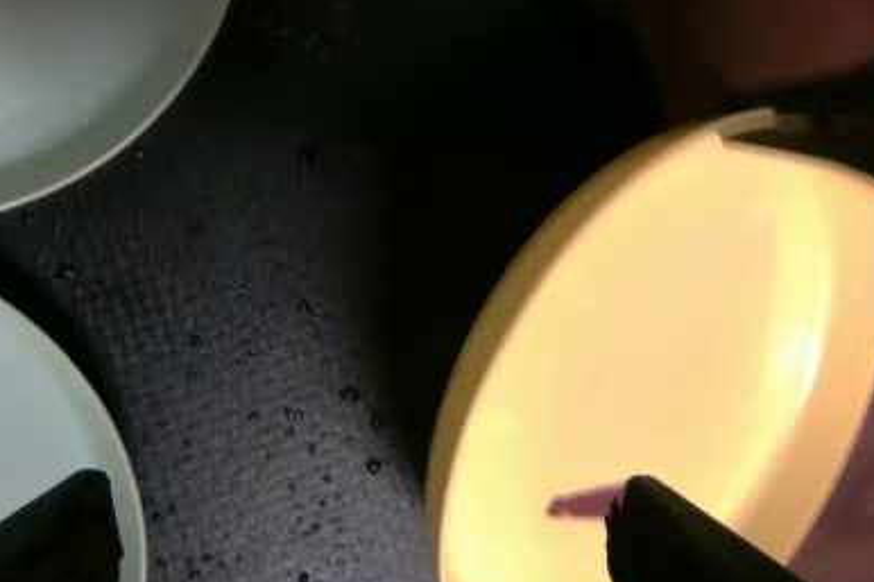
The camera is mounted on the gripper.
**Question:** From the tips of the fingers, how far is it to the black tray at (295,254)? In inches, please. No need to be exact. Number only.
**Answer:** 6

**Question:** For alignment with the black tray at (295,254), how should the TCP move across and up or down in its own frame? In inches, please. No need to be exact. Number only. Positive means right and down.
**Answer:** -1, 1

